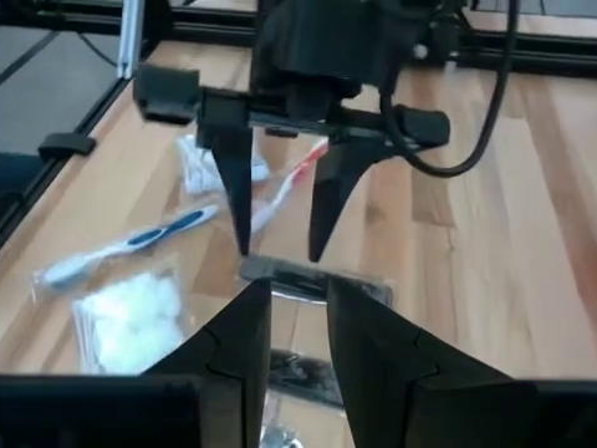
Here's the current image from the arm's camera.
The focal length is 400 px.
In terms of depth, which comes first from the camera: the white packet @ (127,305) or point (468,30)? white packet @ (127,305)
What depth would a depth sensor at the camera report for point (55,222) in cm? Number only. 36.0
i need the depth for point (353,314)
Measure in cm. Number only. 8.3
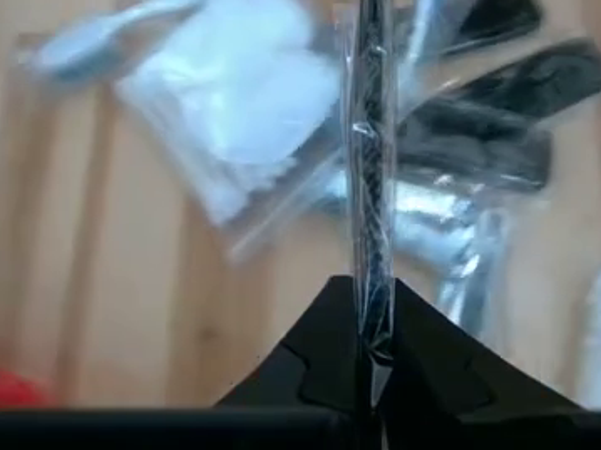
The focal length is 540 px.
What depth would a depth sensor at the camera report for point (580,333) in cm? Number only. 21.0
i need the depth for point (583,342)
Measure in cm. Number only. 20.9
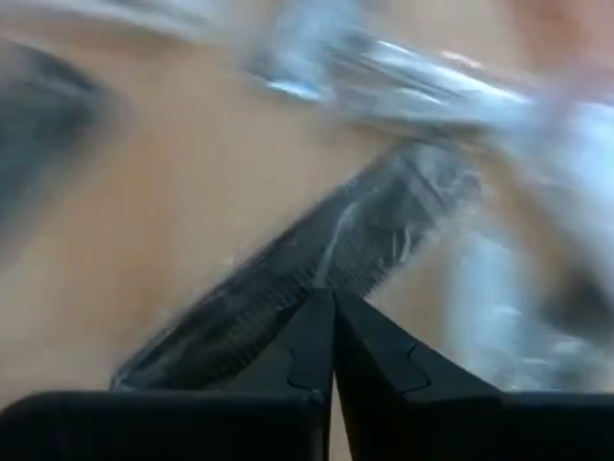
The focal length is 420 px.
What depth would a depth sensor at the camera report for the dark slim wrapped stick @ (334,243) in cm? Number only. 12.2
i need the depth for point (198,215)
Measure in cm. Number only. 11.3
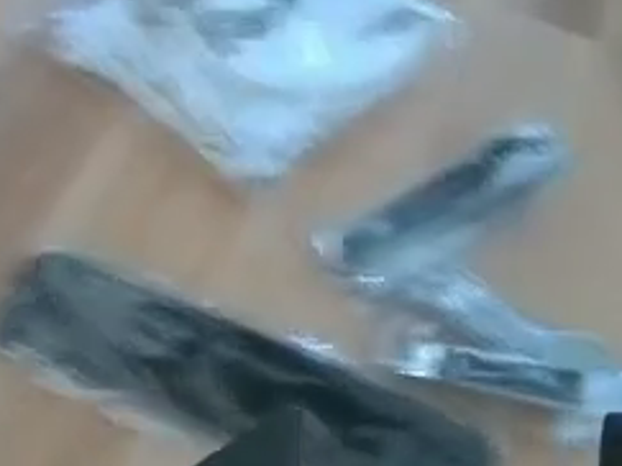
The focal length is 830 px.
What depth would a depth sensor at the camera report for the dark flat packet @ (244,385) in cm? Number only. 20.4
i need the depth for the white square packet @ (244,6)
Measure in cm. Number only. 25.6
